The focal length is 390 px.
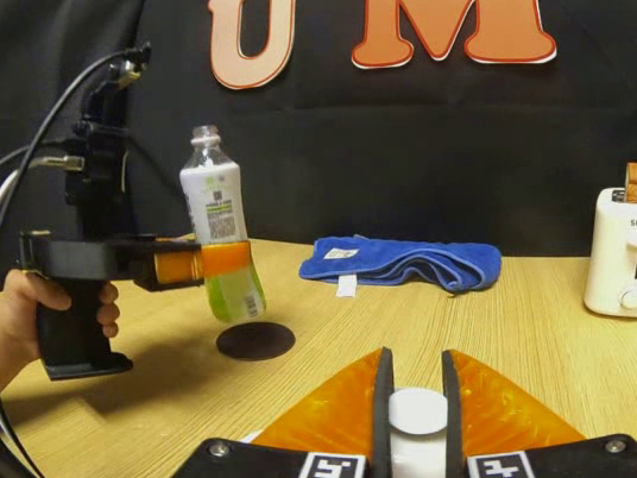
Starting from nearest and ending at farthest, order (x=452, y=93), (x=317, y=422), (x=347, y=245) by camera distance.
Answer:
(x=317, y=422) → (x=452, y=93) → (x=347, y=245)

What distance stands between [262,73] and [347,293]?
0.57 metres

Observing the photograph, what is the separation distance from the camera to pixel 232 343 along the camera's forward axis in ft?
1.53

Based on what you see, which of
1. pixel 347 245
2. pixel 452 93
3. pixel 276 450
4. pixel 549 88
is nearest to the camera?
pixel 276 450

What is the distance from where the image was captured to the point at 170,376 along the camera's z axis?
388 millimetres

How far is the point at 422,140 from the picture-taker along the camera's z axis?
0.65 m

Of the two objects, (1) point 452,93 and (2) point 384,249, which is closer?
(1) point 452,93

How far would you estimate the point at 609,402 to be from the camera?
23.9 centimetres

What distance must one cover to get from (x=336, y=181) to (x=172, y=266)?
1.696ft

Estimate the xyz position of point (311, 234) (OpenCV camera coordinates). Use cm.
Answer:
(-1.5, -1.0, 86.4)

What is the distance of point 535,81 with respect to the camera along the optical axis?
49.8 centimetres

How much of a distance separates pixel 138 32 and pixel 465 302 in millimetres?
1289

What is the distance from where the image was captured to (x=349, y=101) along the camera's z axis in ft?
2.28

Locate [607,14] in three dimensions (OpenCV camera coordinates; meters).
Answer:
(0.445, -0.402, 0.368)

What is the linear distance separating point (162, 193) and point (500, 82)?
3.130 feet

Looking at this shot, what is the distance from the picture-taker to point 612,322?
0.37m

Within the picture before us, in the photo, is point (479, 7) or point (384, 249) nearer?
point (479, 7)

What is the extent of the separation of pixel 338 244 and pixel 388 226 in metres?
0.11

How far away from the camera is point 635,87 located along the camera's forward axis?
39.8 cm

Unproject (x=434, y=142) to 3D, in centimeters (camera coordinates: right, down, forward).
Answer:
(20.7, -19.9, 64.2)

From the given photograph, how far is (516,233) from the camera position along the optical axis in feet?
2.06

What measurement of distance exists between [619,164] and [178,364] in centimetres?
73.4

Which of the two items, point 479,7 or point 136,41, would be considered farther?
point 136,41
